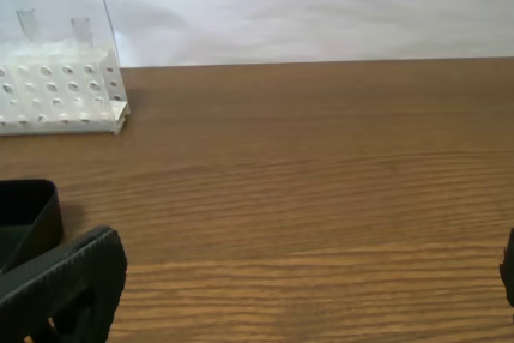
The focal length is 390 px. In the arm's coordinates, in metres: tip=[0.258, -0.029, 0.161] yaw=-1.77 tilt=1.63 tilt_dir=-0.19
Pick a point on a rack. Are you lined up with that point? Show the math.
Rack: at (29, 92)
Going straight down, the gripper lands: below the picture
Offset right in the picture ≈ -0.325 m
Offset up in the picture ≈ 0.286 m
Picture right, in the arm's axes = (cos(yaw), sin(yaw)) = (cos(-1.77), sin(-1.77)) = (-0.198, -0.980)
Picture up, in the arm's axes = (-sin(yaw), cos(yaw)) = (0.980, -0.198)
Move = offset right * picture right + offset up * picture up = -0.325 * (-0.198, -0.980) + 0.286 * (0.980, -0.198) = (0.345, 0.262) m
Goal = tip + move = (0.258, -0.029) + (0.345, 0.262) = (0.603, 0.233) m
Length of the move = sqrt(0.345^2 + 0.262^2) = 0.433 m
Lined up (within 0.02 m)? 0.433 >= 0.02, so no
